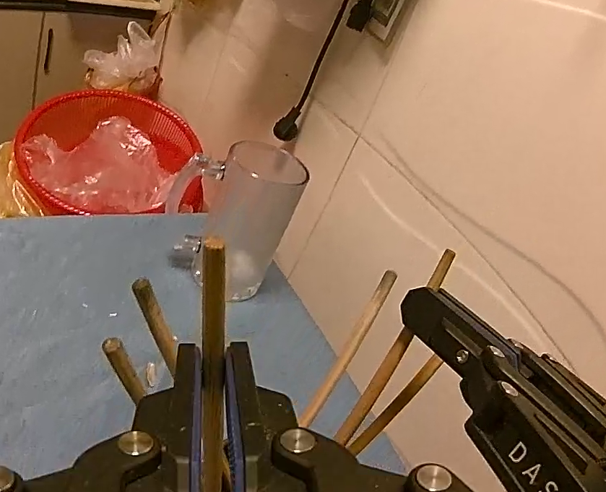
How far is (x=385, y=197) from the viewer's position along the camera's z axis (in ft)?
1.791

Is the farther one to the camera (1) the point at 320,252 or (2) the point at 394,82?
(1) the point at 320,252

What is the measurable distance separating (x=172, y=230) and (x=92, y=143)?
0.845 feet

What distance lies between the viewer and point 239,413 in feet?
0.297

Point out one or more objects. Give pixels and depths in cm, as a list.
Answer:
- chopstick (214, 325): 10.6 cm

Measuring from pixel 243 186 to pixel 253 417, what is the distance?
31.7 centimetres

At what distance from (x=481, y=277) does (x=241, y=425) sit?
411 mm

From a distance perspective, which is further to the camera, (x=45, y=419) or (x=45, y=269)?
(x=45, y=269)

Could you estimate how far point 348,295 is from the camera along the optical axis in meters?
0.605

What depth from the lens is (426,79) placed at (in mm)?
479

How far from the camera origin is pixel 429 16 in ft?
1.510

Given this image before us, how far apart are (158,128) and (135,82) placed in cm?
34.7

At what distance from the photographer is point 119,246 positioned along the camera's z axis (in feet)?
1.471

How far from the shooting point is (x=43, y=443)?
0.258 meters

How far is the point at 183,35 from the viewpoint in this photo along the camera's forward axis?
100.9 cm

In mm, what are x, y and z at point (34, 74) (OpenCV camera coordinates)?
(-777, -526, 1072)

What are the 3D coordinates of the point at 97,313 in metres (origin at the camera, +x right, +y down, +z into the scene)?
(-0.186, 0.064, 0.371)

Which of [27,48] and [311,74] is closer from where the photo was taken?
[311,74]
